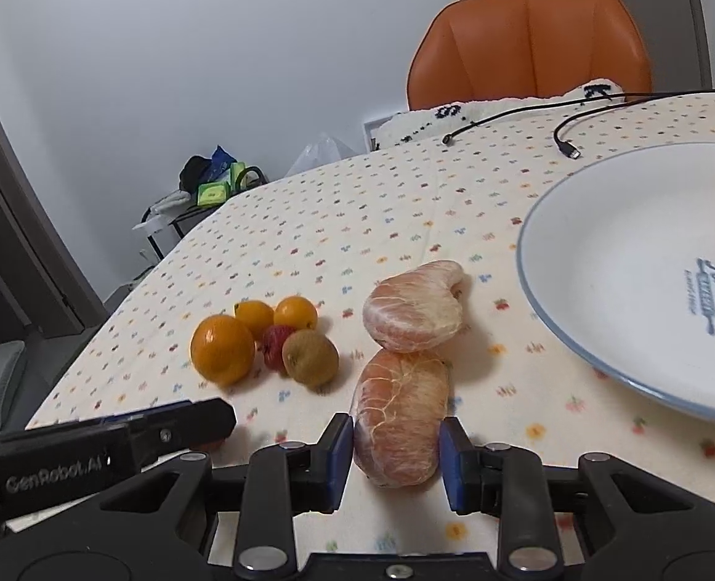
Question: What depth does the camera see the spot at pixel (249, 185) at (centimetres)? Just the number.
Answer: 186.7

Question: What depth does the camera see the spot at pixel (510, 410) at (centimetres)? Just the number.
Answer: 16.8

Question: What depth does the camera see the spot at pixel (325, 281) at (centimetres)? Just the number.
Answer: 31.1

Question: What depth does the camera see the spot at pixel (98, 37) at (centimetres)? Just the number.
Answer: 170.5

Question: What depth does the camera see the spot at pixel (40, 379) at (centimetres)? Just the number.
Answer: 132.8

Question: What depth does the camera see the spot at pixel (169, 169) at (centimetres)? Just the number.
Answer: 207.1

